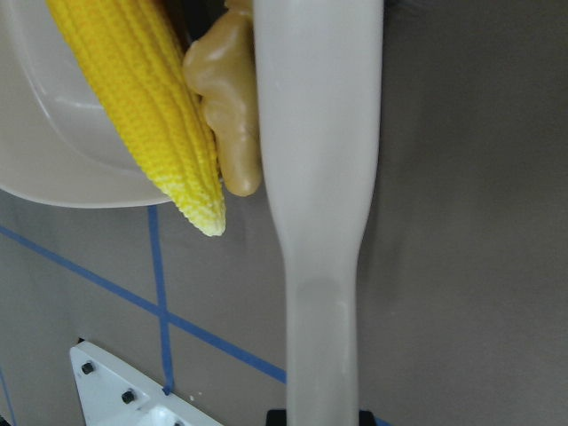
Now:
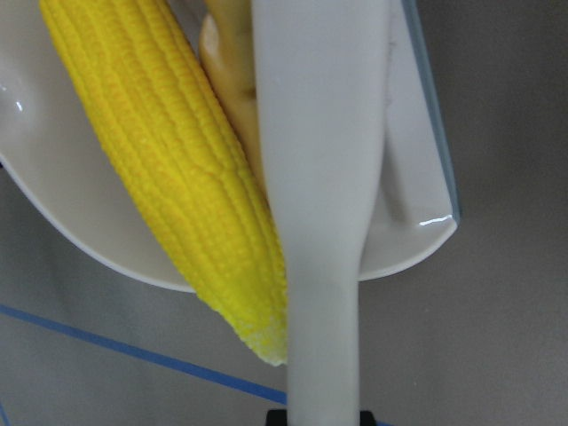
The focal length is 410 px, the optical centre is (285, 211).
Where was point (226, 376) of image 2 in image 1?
[107, 282]
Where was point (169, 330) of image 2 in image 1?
[72, 241]
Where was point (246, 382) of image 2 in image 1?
[118, 287]
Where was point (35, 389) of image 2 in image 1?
out of view
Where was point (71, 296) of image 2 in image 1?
[15, 209]
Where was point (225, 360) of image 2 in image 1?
[105, 268]
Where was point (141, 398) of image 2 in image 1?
[60, 297]
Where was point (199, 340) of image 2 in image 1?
[89, 250]
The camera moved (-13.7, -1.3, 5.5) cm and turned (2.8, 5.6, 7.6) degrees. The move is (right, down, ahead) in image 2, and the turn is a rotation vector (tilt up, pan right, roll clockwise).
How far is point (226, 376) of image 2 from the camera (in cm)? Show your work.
Match in image 1: (107, 282)
Lens distortion: small
With the camera's turn undone = (107, 282) rotated by (-2.8, -5.6, -7.6) degrees = (68, 334)
Parallax in x = 68 - 226 = -158 px
Pixels from centre = 68 - 285 = -217 px
Depth = (focal length · move right - pixels from centre · move ahead) / parallax = (410 · (-13.7) - (-217) · 5.5) / (-158) = (-5617 - (-1193.5)) / (-158) = -4423.5 / (-158) = 28.0 cm
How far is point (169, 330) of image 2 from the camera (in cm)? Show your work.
Match in image 1: (72, 241)
Lens distortion: small
With the camera's turn undone = (72, 241) rotated by (-2.8, -5.6, -7.6) degrees = (24, 296)
Parallax in x = 24 - 169 = -145 px
Pixels from centre = 24 - 285 = -261 px
Depth = (focal length · move right - pixels from centre · move ahead) / parallax = (410 · (-13.7) - (-261) · 5.5) / (-145) = (-5617 - (-1435.5)) / (-145) = -4181.5 / (-145) = 28.8 cm
